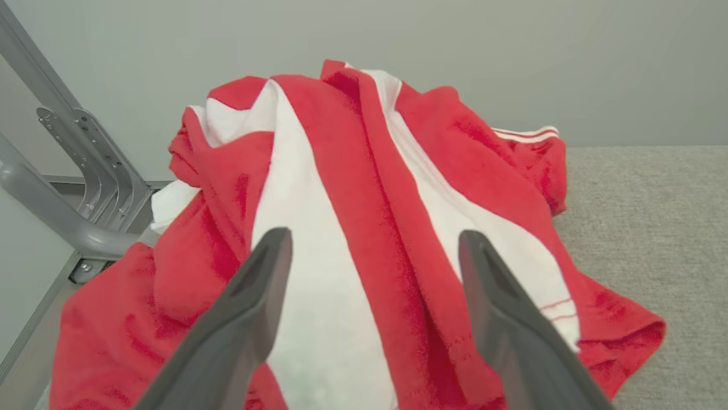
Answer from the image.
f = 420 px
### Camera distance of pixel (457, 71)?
50.7 cm

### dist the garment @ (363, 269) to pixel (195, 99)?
53.9 cm

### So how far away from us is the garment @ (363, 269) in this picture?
14.4 cm

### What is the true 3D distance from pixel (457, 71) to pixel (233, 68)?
28.8 cm

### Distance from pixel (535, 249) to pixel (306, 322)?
8.4 cm

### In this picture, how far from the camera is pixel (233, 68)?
54.9 cm

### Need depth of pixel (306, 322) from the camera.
13.5 cm

